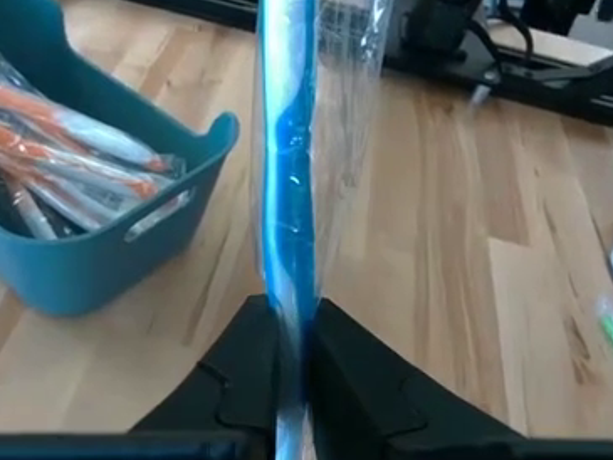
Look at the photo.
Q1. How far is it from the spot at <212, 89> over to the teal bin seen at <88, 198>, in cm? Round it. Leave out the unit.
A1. 20

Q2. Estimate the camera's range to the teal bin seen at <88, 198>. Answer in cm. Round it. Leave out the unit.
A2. 29

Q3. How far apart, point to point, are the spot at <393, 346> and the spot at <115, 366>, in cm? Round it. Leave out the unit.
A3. 16

